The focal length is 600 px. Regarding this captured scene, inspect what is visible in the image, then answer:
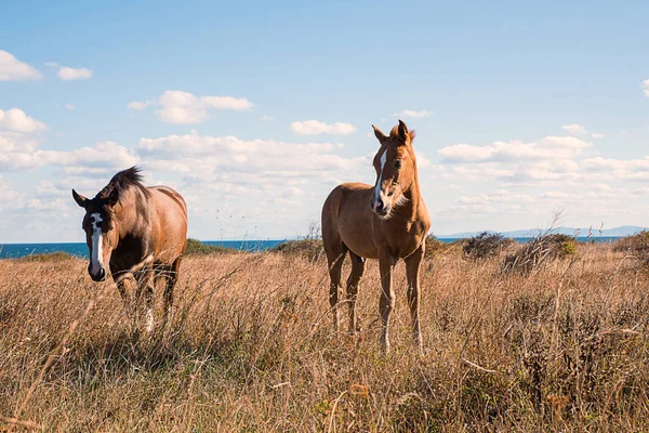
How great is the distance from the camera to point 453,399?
3803 millimetres

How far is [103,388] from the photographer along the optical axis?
464 cm

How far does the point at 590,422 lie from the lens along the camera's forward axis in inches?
139

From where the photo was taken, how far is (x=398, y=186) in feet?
20.4

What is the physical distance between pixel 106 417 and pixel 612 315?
4.03 meters

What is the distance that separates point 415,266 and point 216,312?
2.27 m

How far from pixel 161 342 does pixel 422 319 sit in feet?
9.92

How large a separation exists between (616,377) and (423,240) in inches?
118

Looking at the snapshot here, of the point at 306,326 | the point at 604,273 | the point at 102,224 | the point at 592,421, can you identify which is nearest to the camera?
the point at 592,421

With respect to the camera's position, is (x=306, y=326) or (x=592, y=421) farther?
(x=306, y=326)

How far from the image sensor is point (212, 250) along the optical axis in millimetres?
28484

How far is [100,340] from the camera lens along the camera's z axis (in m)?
5.78

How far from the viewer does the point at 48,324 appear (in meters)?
5.98

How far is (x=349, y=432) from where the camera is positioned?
3531 mm

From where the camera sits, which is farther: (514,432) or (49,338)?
(49,338)

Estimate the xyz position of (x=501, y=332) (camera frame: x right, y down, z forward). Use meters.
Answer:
(1.51, 0.99, 5.15)

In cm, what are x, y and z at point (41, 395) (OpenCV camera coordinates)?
(-203, 129, 434)

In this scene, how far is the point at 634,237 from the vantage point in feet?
56.4

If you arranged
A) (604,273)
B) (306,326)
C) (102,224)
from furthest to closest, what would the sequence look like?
(604,273)
(102,224)
(306,326)

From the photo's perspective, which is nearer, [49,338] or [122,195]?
[49,338]

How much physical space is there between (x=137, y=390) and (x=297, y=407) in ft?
4.14

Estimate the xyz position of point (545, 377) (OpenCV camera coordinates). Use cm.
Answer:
(149, 108, 405)

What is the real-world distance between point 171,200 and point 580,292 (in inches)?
249
